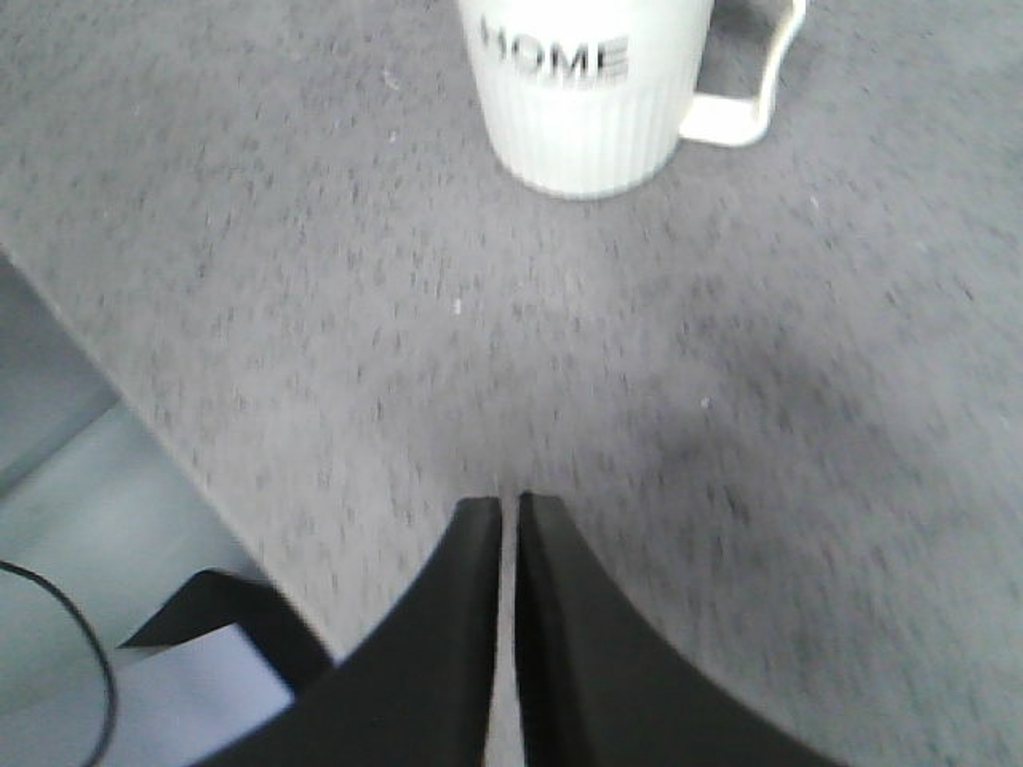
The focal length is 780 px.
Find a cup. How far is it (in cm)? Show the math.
Position in the image: (592, 99)
Edges: (480, 99), (774, 99)
Size in the image = 774 - 480 = 294 px
Physical size ≈ 10.1 cm
Depth = focal length × physical size / size in the image = 780 × 10.1 / 294 = 26.8 cm
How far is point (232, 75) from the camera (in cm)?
33.2
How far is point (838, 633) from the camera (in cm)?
23.2
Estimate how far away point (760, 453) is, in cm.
25.5
